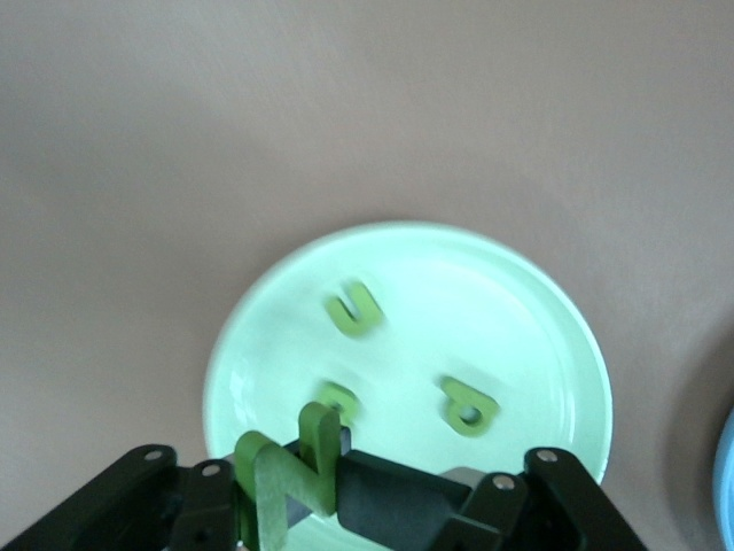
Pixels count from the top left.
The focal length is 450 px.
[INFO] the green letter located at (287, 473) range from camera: 4.5 inches.
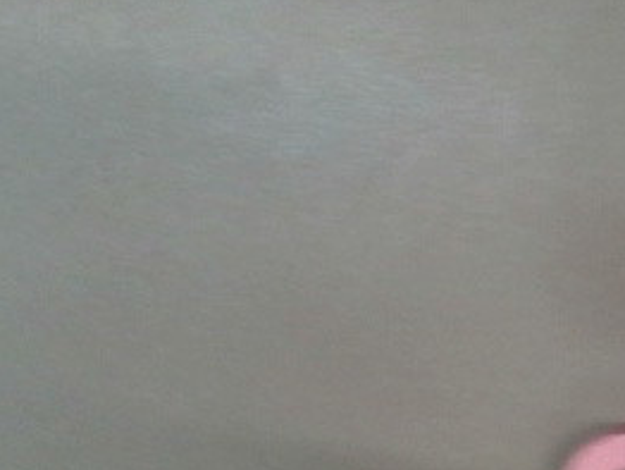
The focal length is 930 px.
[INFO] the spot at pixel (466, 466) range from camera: 7.8 inches.
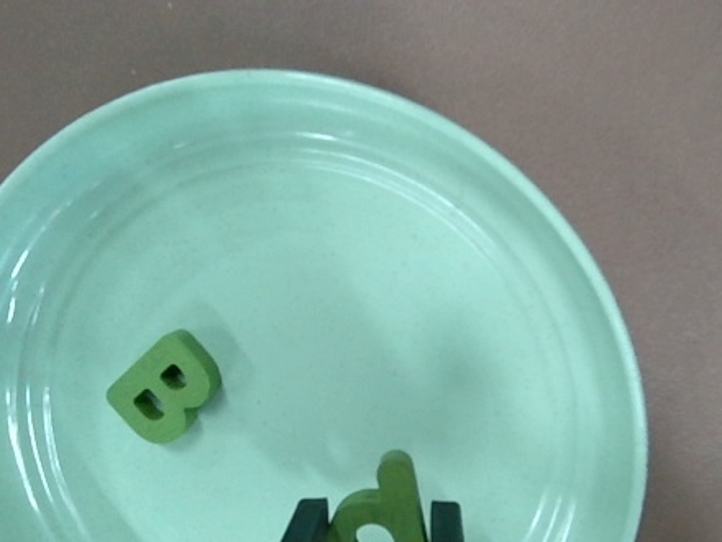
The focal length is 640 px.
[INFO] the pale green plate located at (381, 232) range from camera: 7.1 inches.
